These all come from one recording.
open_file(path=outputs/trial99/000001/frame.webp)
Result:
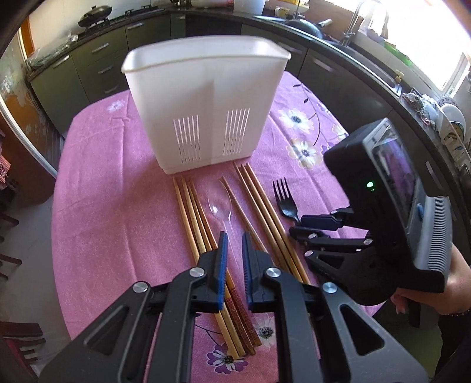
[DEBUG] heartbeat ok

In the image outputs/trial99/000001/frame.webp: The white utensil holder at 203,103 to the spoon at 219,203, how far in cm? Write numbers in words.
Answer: twelve centimetres
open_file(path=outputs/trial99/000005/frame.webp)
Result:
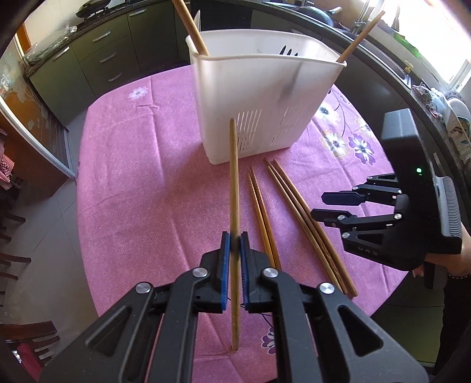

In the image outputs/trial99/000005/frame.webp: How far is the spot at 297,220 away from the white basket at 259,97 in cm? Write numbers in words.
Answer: sixteen centimetres
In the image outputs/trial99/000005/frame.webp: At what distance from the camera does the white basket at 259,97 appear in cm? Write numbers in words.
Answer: fourteen centimetres
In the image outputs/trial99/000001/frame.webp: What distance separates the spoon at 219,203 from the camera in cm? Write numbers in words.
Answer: twenty-three centimetres
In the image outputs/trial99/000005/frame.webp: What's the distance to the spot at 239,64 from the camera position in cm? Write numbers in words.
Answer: ten centimetres
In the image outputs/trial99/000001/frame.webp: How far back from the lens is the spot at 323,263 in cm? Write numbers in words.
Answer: twelve centimetres
